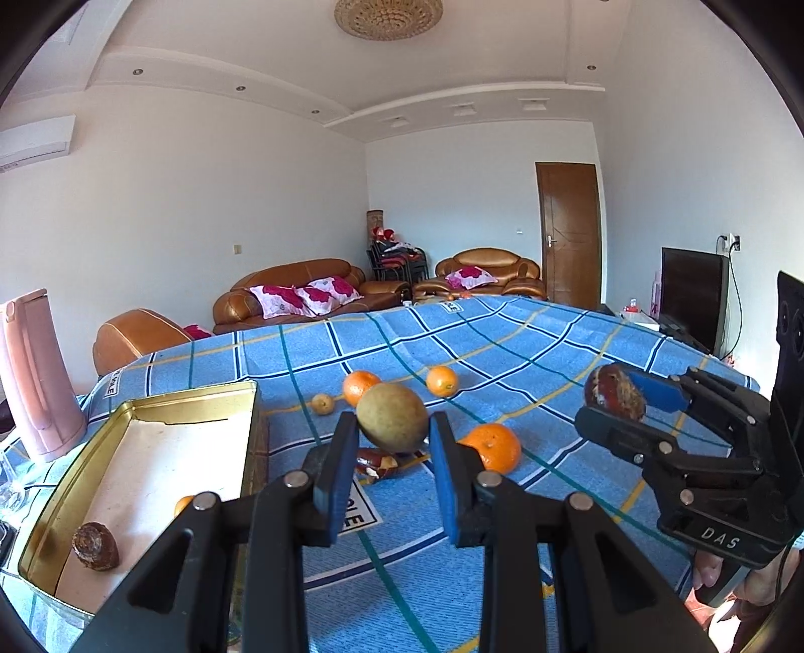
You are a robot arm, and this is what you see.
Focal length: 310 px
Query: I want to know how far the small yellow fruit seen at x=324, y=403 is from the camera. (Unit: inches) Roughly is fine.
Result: Estimated at 13 inches.
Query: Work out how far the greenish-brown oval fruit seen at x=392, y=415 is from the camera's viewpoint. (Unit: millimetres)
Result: Looks like 109 millimetres.
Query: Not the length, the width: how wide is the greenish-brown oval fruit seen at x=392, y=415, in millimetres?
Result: 29 millimetres, roughly.
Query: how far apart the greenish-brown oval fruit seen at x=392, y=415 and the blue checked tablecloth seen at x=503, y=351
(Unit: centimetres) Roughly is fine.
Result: Best guess: 38 centimetres.
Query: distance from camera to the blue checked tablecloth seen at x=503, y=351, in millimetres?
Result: It's about 452 millimetres away.
